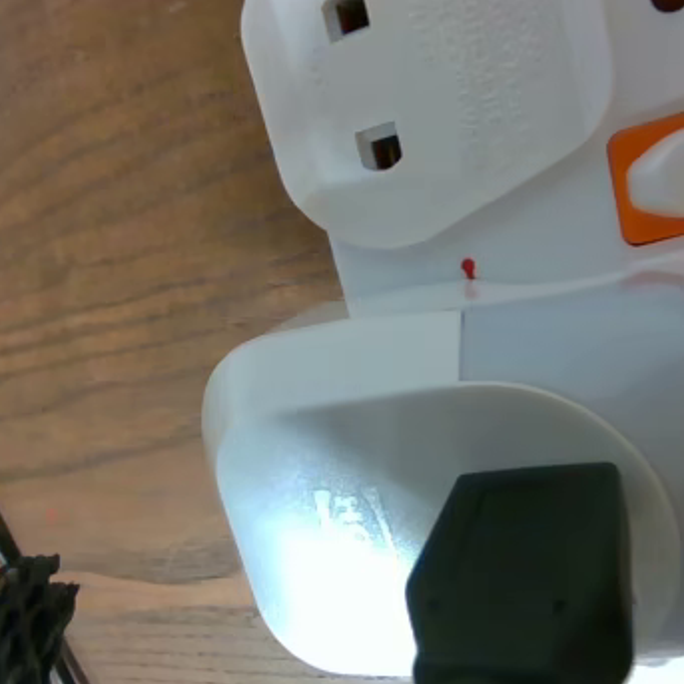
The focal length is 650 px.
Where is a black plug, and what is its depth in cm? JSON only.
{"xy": [517, 589], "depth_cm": 4.8}
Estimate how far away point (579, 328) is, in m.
0.07
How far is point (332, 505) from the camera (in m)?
0.08
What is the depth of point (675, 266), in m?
0.09
